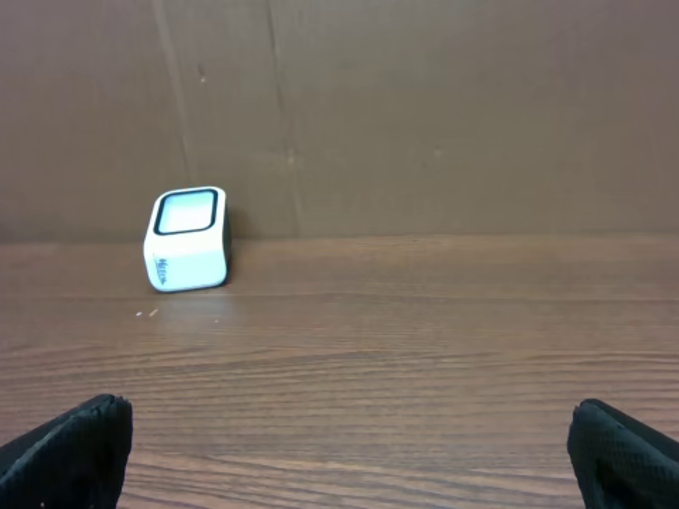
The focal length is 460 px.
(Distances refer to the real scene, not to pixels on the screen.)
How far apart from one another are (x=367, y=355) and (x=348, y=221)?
26.7 cm

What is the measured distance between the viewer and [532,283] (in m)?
0.49

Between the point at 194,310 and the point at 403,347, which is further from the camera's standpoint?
the point at 194,310

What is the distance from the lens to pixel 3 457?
6.7 centimetres

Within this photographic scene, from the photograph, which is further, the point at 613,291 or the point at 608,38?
the point at 608,38

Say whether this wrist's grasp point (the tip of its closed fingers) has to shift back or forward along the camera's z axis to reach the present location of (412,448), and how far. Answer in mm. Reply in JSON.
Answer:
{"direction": "forward", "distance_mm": 215}

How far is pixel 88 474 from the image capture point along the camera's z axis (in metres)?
0.08

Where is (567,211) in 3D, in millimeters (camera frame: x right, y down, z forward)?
(294, -55, 578)

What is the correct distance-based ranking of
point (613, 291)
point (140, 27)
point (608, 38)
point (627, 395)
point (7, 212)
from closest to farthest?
1. point (627, 395)
2. point (613, 291)
3. point (608, 38)
4. point (140, 27)
5. point (7, 212)

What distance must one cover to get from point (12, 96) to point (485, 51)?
0.63 metres

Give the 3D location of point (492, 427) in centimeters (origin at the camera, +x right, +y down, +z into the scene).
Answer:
(10.8, 12.2, 31.8)

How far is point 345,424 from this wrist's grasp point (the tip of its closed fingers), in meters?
0.26

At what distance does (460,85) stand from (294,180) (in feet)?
0.79

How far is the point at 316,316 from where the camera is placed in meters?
0.47

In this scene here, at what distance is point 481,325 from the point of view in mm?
428

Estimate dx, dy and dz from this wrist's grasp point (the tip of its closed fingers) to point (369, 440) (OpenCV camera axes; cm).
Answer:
(1.9, 9.5, 22.5)

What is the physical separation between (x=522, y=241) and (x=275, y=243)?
13.03 inches

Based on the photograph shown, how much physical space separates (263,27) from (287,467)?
47.8 cm

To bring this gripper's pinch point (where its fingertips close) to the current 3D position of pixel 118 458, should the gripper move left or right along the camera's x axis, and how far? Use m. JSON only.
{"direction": "left", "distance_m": 0.047}

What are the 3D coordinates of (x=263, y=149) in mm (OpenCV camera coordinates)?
(-99, -139, 609)

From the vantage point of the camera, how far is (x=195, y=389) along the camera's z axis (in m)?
0.39

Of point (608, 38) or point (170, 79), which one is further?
point (170, 79)

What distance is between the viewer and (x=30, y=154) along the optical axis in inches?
26.58

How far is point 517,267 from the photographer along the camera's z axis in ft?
1.71

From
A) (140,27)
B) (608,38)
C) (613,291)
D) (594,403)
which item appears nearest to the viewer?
(594,403)

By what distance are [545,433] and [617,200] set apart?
0.38m

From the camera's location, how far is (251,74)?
569mm
